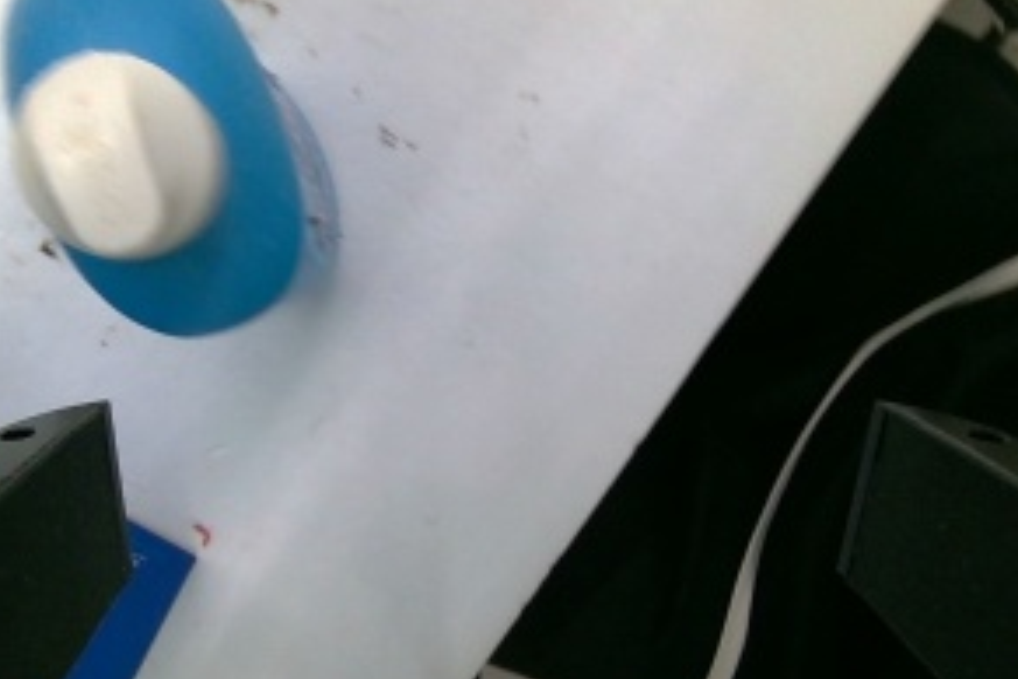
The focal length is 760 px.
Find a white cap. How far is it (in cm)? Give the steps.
Location: (120, 152)
Edge pixels: (15, 155), (222, 155)
Apparent size = 222 − 15 = 207 px
Physical size ≈ 3.2 cm
Depth = focal length × physical size ÷ apparent size = 760 × 3.2 ÷ 207 = 11.7 cm
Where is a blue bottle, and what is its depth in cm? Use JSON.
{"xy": [173, 173], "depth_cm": 11.8}
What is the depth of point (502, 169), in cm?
30.9
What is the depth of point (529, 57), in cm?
29.8
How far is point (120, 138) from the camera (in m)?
0.11
